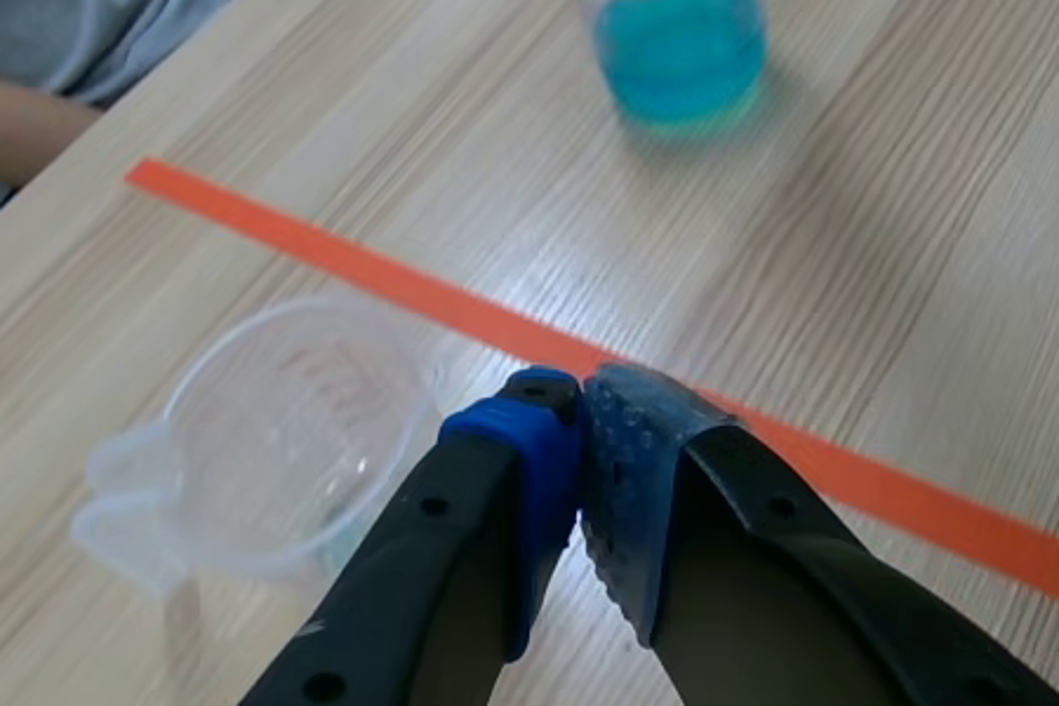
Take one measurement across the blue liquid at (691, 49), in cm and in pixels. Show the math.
Real size ≈ 7.2 cm
Endpoints: (604, 70), (764, 32)
Size in pixels = √((764 − 604)² + (70 − 32)²) = 164 px
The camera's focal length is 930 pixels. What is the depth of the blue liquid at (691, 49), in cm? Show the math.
Depth = focal length × real size / size in pixels = 930 × 7.2 / 164 = 40.8 cm
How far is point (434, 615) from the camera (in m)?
0.075
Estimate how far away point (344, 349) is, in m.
0.319
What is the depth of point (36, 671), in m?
0.351
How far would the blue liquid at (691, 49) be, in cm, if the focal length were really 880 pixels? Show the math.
Depth = focal length × real size / size in pixels = 880 × 7.2 / 164 = 38.6 cm
